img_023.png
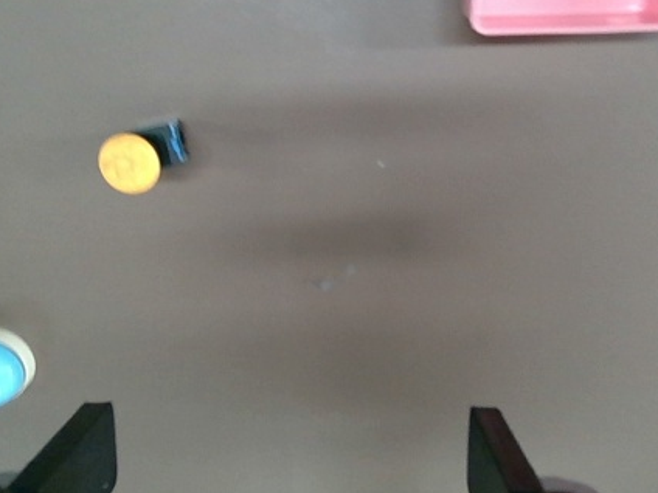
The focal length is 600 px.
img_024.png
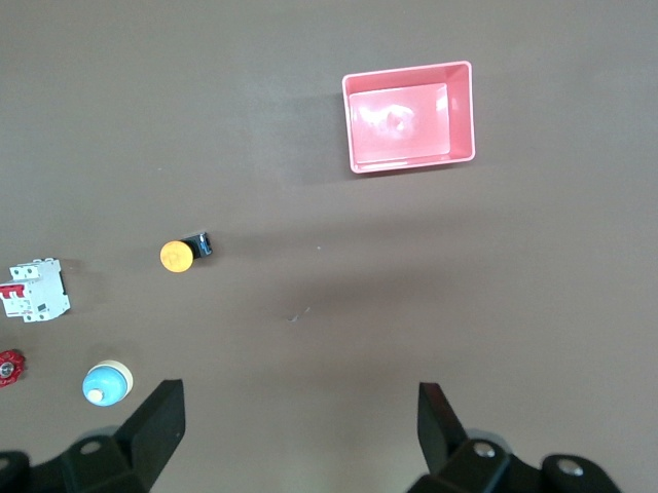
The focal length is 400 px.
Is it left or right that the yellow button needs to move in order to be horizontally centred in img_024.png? right
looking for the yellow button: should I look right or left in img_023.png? left
